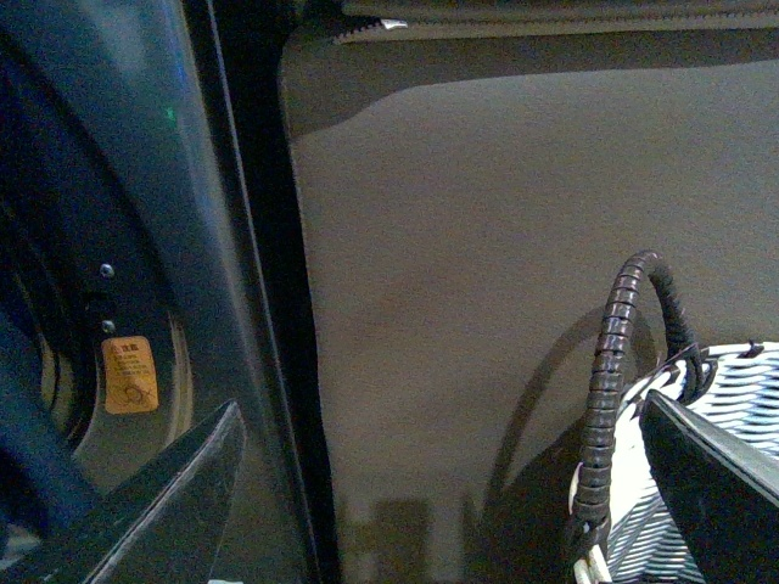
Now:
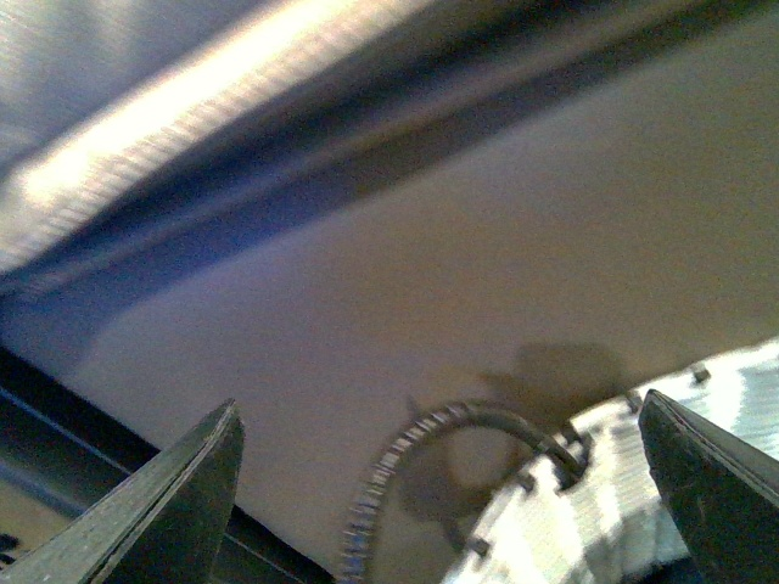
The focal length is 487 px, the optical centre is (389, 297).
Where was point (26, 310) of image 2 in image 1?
[329, 44]
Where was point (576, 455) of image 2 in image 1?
[704, 371]
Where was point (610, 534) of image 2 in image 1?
[654, 499]
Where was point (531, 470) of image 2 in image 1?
[680, 362]
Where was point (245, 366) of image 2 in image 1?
[473, 185]
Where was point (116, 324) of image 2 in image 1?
[401, 91]
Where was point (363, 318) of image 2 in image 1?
[601, 177]
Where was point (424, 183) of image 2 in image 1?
[725, 71]
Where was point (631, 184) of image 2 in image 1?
out of view
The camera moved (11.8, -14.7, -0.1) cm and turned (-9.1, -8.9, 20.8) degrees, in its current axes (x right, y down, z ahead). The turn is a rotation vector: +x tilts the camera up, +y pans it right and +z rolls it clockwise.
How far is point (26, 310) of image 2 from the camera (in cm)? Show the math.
Match in image 1: (329, 44)
Lens distortion: small
Without the rotation = (329, 44) rotated by (9.1, 8.9, -20.8) degrees = (295, -27)
Shift in y = -27 - 310 = -337 px
Pixels from centre = -27 - 297 = -324 px
Depth = (focal length * move down - pixels from centre * move ahead) / shift = (487 * (-14.7) - (-324) * (-0.1)) / (-337) = (-7158.9 - 32.4) / (-337) = -7191.3 / (-337) = 21.3 cm
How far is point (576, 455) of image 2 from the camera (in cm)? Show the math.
Match in image 1: (704, 371)
Lens distortion: small
Without the rotation = (704, 371) rotated by (9.1, 8.9, -20.8) degrees = (818, 152)
Shift in y = 152 - 455 = -303 px
Pixels from centre = 152 - 297 = -145 px
Depth = (focal length * move down - pixels from centre * move ahead) / shift = (487 * (-14.7) - (-145) * (-0.1)) / (-303) = (-7158.9 - 14.5) / (-303) = -7173.4 / (-303) = 23.7 cm
